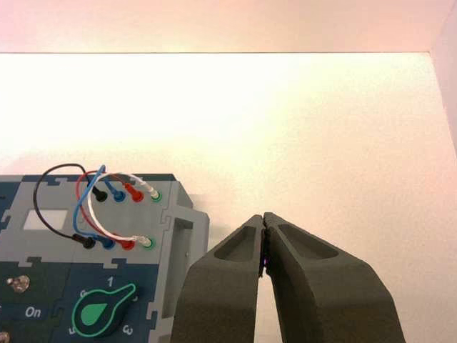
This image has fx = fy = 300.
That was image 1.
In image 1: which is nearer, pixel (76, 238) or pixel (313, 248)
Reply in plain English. Pixel (313, 248) is closer to the camera.
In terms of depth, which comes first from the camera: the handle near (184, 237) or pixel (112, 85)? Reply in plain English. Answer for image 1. That's the handle near (184, 237).
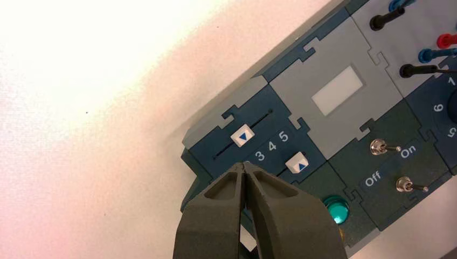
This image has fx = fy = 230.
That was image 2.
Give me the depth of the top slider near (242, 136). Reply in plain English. I'd say 0.215 m.
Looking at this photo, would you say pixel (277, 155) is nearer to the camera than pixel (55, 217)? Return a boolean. True
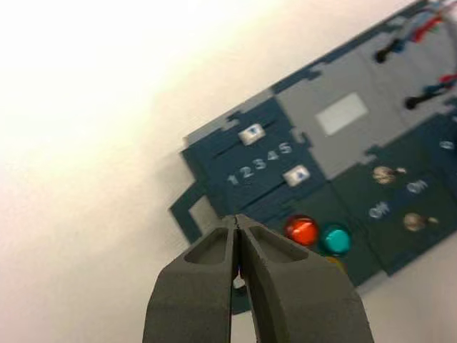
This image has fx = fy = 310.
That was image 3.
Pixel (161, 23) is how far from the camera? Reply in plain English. 0.404 m from the camera.
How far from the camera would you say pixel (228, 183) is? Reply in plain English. Maybe 0.299 m.
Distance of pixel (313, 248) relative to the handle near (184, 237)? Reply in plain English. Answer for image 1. Roughly 0.283 m in a straight line.
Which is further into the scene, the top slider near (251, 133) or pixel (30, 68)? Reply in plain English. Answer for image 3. That would be pixel (30, 68).
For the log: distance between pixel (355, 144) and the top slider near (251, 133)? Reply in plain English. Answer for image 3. I'd say 0.106 m.
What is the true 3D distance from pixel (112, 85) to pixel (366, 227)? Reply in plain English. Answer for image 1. Approximately 0.502 m.
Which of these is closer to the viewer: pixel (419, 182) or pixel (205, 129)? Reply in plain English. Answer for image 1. The nearer one is pixel (419, 182).
